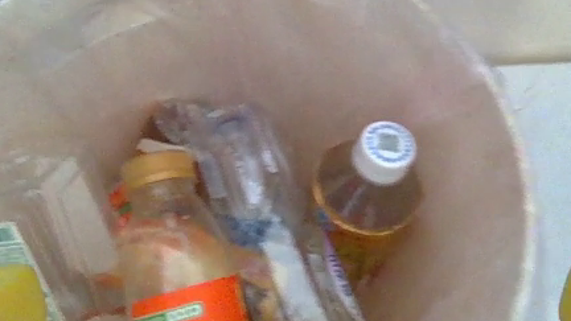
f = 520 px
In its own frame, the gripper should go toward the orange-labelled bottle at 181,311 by 5.5 centimeters to the left and 12.4 centimeters down.
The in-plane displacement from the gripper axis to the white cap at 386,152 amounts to 4.6 centimeters to the right and 7.2 centimeters down.
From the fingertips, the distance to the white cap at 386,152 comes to 18.5 centimeters.
